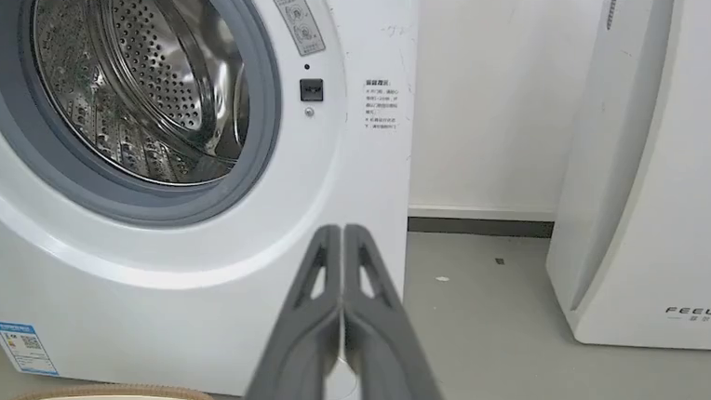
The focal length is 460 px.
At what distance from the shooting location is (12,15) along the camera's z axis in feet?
1.542

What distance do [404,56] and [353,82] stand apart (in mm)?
50

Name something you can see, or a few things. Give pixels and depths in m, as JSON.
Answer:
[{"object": "blue sticker", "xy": [28, 347], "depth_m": 0.661}, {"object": "white boxy front-loading washing machine", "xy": [160, 320], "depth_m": 0.595}, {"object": "grey rubber gasket", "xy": [34, 138], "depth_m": 0.517}]

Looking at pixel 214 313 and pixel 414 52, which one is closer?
pixel 414 52

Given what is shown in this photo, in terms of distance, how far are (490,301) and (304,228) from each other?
52.0cm

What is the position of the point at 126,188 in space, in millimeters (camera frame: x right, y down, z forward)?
(-293, -15, 573)

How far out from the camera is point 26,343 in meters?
0.657

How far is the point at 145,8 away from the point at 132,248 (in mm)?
452

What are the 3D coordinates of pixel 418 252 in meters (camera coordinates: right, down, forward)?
(0.138, 0.115, 1.022)

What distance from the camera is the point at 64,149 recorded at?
0.554m

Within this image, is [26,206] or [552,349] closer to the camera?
[26,206]

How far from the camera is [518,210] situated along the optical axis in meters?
1.027

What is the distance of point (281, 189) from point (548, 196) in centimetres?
69.9

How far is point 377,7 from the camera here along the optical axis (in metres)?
0.386

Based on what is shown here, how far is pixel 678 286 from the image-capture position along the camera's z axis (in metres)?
0.677

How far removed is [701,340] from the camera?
0.733m

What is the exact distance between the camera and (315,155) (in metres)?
0.477

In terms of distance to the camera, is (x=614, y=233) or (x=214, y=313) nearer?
(x=214, y=313)
